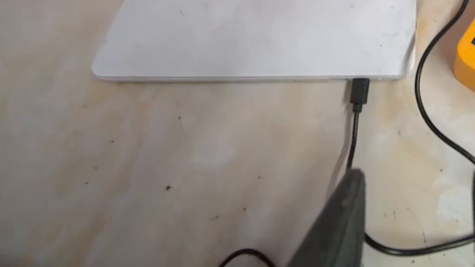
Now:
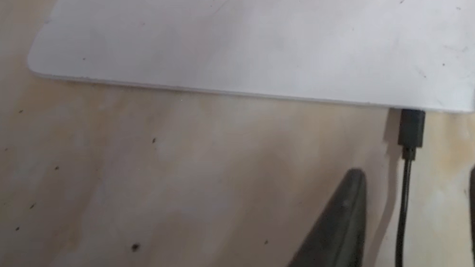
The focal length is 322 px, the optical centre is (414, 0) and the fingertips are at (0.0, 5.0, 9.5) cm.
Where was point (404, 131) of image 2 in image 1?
[354, 92]
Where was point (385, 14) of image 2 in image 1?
[340, 15]
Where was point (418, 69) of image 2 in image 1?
[363, 50]
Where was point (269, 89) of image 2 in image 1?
[260, 72]
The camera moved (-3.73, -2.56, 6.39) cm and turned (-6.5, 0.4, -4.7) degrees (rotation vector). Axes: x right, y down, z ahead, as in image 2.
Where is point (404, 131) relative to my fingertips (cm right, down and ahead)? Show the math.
Match in image 1: (354, 92)
Lens distortion: small
With the camera's turn undone = (354, 92) rotated by (6.5, -0.4, 4.7) degrees = (347, 49)
Shift in y = 49 - 131 = -82 px
Pixels from centre = 49 - 0 = 49 px
Depth = (focal length * move down - pixels from centre * move ahead) / shift = (322 * (-2.56) - 49 * 6.39) / (-82) = (-824.32 - 313.11) / (-82) = -1137.43 / (-82) = 13.9 cm
Right of the camera: about -0.4 cm
Down from the camera: about 5.3 cm
From the fingertips = (right, down, depth) - fingertips = (-0.4, 5.3, 13.9) - (0.0, 5.0, 9.5) = (-0.4, 0.3, 4.4) cm
Between the fingers? no
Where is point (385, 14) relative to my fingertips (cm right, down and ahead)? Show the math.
Match in image 1: (340, 15)
Lens distortion: small
With the camera's turn undone = (340, 15) rotated by (6.5, -0.4, 4.7) degrees = (338, -28)
Shift in x = 338 - 385 = -47 px
Pixels from centre = 338 - 414 = -76 px
Depth = (focal length * move right - pixels from centre * move ahead) / shift = (322 * (-3.73) - (-76) * 6.39) / (-47) = (-1201.06 - (-485.64)) / (-47) = -715.42 / (-47) = 15.2 cm
Right of the camera = (x - centre x) * depth / focal length = (385 - 414) * 15.2 / 322 = -1.4 cm
Down from the camera = (y - centre y) * depth / focal length = (14 - 0) * 15.2 / 322 = 0.7 cm
From the fingertips = (right, down, depth) - fingertips = (-1.4, 0.7, 15.2) - (0.0, 5.0, 9.5) = (-1.4, -4.3, 5.7) cm
Between the fingers? no
